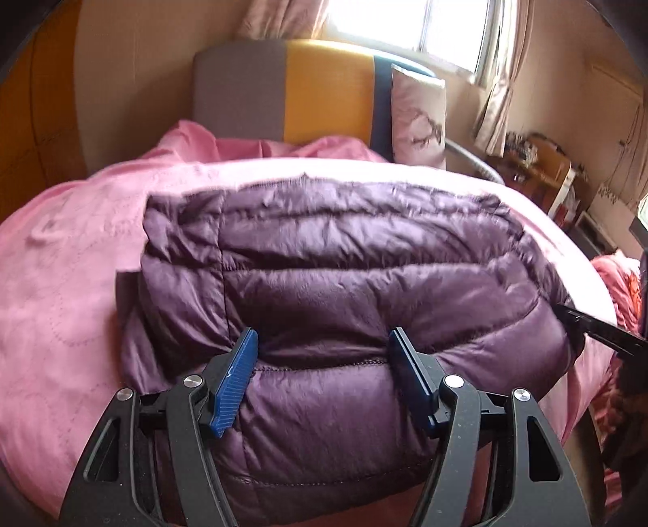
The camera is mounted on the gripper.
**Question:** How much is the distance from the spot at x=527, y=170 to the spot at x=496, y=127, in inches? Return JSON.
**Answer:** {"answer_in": 15.4}

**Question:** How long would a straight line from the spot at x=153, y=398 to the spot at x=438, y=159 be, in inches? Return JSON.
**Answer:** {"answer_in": 49.3}

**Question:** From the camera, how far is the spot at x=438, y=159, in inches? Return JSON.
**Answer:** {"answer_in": 39.5}

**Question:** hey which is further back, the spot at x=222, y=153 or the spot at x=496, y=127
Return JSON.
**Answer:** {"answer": "spot at x=496, y=127"}

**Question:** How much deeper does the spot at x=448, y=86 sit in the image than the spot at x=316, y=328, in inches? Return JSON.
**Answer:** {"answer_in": 40.6}

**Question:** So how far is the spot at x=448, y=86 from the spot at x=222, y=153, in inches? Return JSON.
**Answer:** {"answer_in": 57.9}

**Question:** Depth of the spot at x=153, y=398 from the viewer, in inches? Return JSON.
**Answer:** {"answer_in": 2.5}

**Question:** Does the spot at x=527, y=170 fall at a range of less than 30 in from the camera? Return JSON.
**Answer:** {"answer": false}

